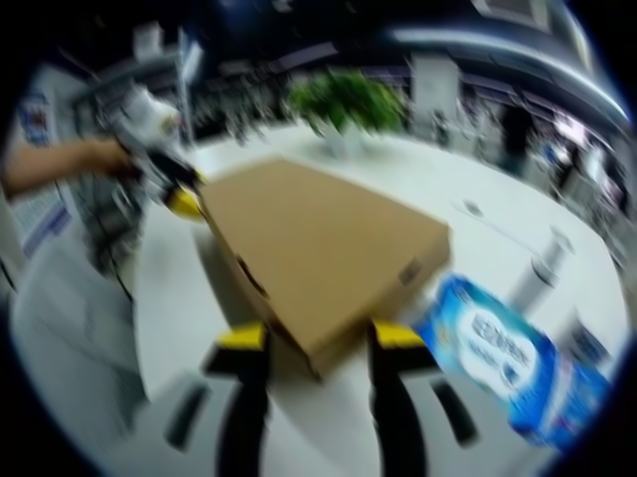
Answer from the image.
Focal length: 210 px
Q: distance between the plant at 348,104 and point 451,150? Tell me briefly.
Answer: It's about 272.3 cm.
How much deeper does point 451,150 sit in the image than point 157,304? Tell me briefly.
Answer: Depth difference is 218.1 cm.
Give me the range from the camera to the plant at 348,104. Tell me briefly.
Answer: Close to 51.5 cm.
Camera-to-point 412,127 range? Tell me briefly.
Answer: The depth is 280.0 cm.
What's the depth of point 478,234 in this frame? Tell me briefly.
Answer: The camera is 28.9 cm from point 478,234.
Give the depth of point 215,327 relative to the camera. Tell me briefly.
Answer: Estimated at 18.4 cm.
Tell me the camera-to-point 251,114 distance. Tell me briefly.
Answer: 541.3 cm.
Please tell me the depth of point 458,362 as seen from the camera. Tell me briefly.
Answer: About 11.0 cm from the camera.
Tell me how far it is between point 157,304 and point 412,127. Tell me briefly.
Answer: Close to 359.5 cm.
